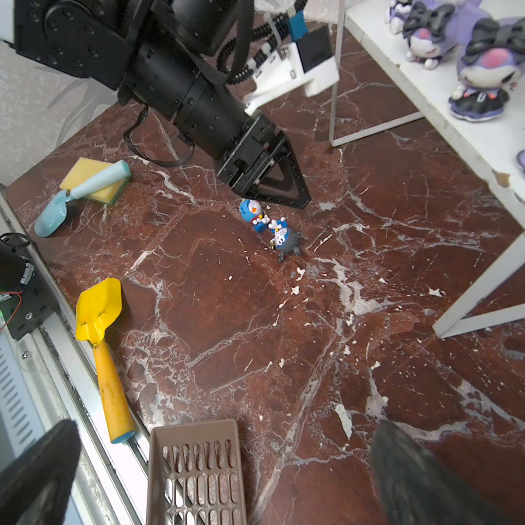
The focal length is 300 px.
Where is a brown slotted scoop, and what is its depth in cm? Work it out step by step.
Position in the image: (195, 480)
Edge pixels: (149, 472), (240, 472)
Apparent span = 240 - 149 = 91 px
Real span: about 8.6 cm
Distance = focal length * real span / apparent span = 300 * 8.6 / 91 = 28.4 cm
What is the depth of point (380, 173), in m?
0.40
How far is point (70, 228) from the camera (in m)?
0.51
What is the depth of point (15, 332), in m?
0.41
